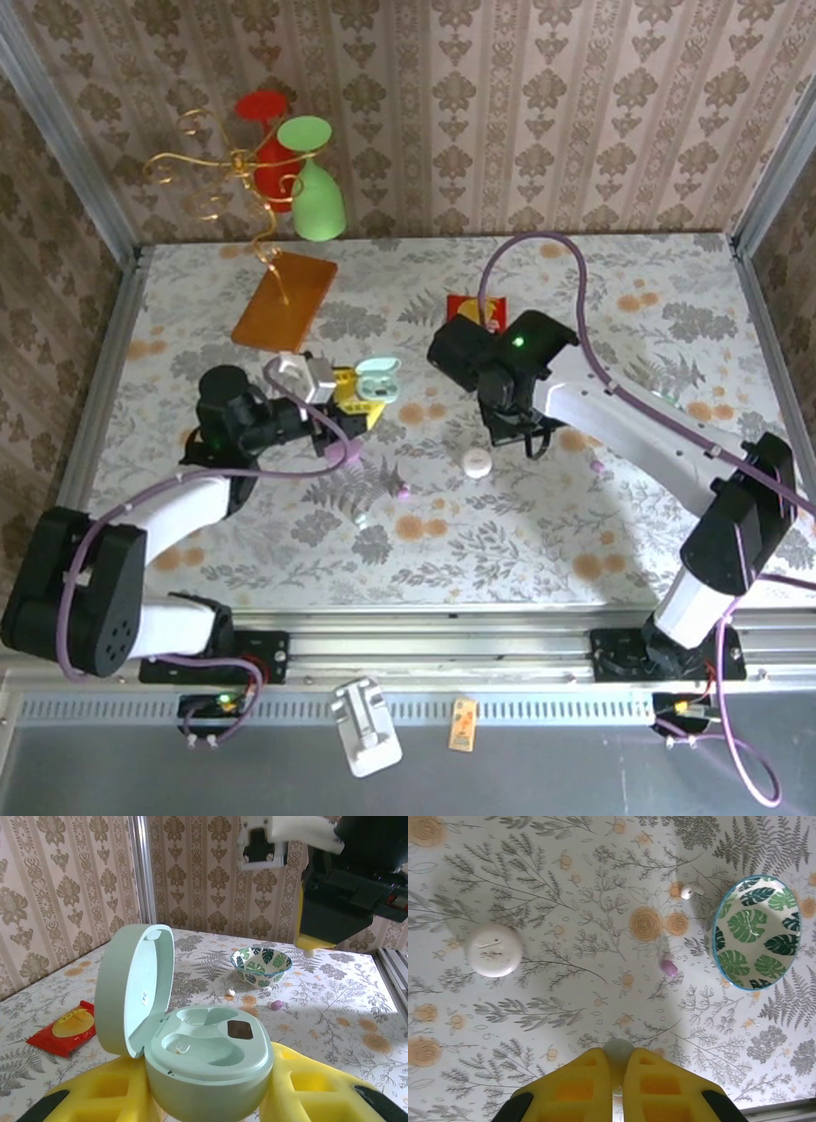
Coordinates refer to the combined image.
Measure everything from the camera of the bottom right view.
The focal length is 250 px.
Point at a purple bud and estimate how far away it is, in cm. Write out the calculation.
Location: (669, 967)
Edges: (661, 960), (676, 975)
Span in pixels = sqrt((676 - 661)^2 + (975 - 960)^2) = 21 px
Actual span: about 2.3 cm
Distance = focal length * actual span / span in pixels = 250 * 2.3 / 21 = 27.4 cm
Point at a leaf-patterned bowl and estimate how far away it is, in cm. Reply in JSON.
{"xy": [755, 931], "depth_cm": 31.1}
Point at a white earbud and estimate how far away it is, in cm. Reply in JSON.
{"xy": [686, 891], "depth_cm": 28.0}
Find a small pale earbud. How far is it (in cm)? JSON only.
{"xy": [617, 1050], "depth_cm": 8.6}
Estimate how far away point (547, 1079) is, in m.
0.07
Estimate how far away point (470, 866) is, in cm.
22.4
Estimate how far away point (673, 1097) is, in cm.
6.1
